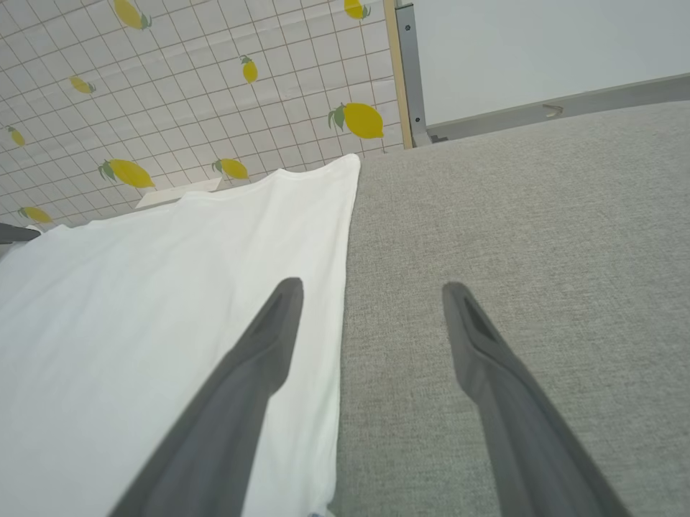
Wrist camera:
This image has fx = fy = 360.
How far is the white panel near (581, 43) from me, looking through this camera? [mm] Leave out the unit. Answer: 814
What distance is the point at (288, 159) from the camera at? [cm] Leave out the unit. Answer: 86.6
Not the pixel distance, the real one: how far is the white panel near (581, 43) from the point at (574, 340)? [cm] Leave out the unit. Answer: 98.6
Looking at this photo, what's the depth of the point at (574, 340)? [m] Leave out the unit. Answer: 0.150
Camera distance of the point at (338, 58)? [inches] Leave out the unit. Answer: 27.9
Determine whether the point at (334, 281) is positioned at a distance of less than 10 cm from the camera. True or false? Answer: False.
